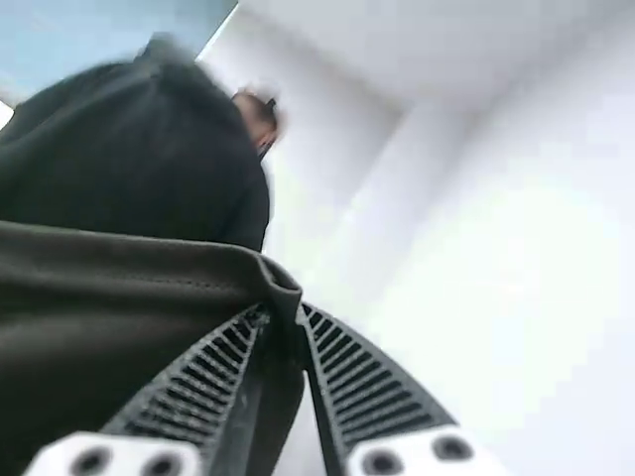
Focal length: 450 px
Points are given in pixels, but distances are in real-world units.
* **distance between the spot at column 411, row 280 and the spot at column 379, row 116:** 77.2 cm.
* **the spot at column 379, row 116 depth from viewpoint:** 188.0 cm.
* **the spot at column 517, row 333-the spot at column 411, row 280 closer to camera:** The spot at column 517, row 333.
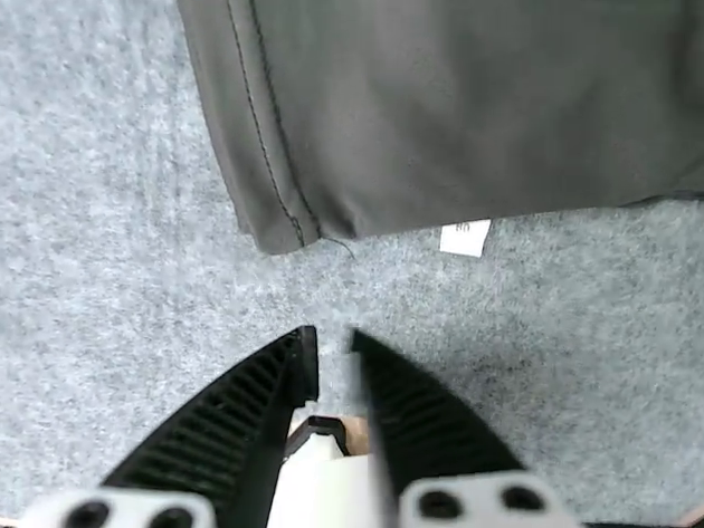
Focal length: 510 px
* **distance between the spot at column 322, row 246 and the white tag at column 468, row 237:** 5.3 cm.
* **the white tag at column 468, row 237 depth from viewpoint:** 18.4 cm.
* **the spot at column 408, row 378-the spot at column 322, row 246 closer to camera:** The spot at column 408, row 378.
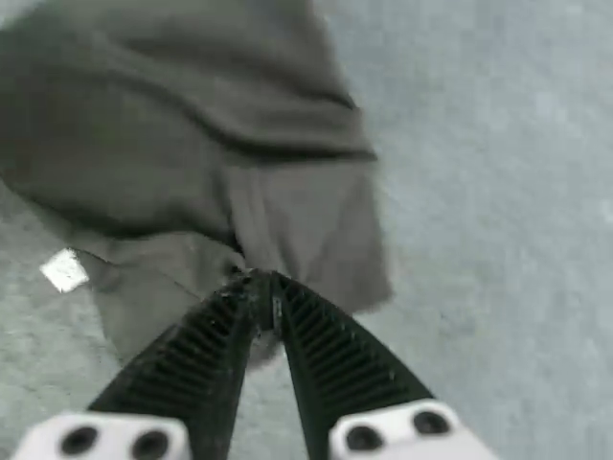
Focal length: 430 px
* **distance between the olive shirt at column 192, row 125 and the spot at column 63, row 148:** 5.7 cm.
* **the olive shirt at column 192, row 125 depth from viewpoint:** 20.2 cm.
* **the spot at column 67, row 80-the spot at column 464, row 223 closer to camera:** The spot at column 67, row 80.
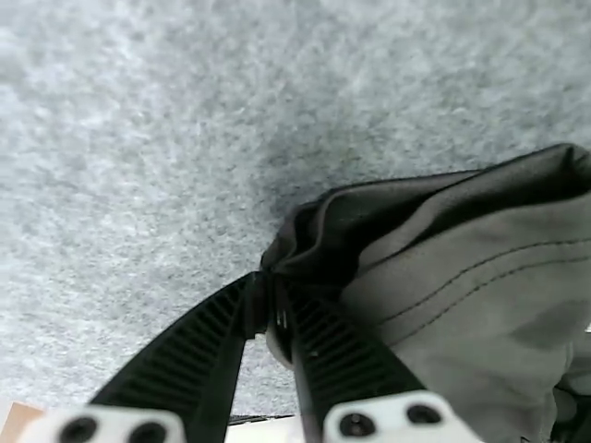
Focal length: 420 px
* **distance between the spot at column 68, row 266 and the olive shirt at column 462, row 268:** 12.2 cm.
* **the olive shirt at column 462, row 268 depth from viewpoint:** 12.1 cm.
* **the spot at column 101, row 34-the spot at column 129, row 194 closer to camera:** The spot at column 101, row 34.
